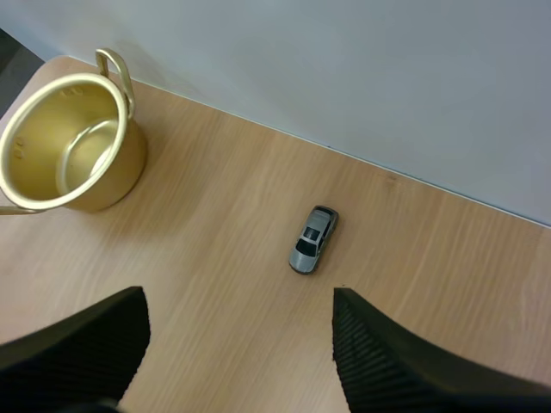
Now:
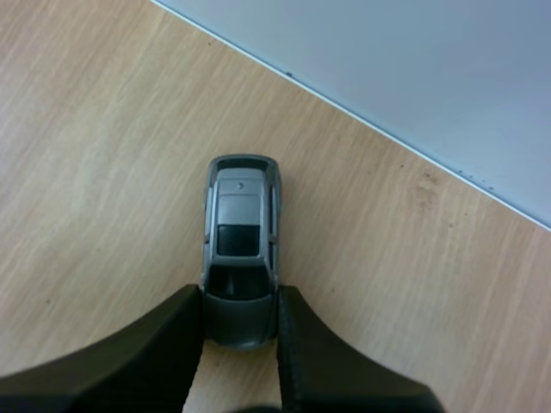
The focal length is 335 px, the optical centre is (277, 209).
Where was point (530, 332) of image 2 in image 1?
[442, 235]
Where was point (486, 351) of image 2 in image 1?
[422, 244]
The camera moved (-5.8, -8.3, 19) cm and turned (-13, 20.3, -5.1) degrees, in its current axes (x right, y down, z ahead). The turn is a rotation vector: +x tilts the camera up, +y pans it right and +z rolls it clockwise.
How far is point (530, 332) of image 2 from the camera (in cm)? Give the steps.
In image 1: (442, 235)
Lens distortion: small
Without the rotation = (442, 235) rotated by (13, -20.3, 5.1) degrees = (313, 167)
Parallax in x = 313 - 530 = -217 px
Pixels from centre = 313 - 277 = 36 px
Depth = (focal length * move right - pixels from centre * move ahead) / parallax = (335 * (-5.8) - 36 * 19) / (-217) = (-1943 - 684) / (-217) = -2627 / (-217) = 12.1 cm
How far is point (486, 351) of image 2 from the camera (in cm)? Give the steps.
In image 1: (422, 244)
Lens distortion: small
Without the rotation = (422, 244) rotated by (13, -20.3, 5.1) degrees = (295, 174)
Parallax in x = 295 - 486 = -191 px
Pixels from centre = 295 - 277 = 18 px
Depth = (focal length * move right - pixels from centre * move ahead) / parallax = (335 * (-5.8) - 18 * 19) / (-191) = (-1943 - 342) / (-191) = -2285 / (-191) = 12.0 cm
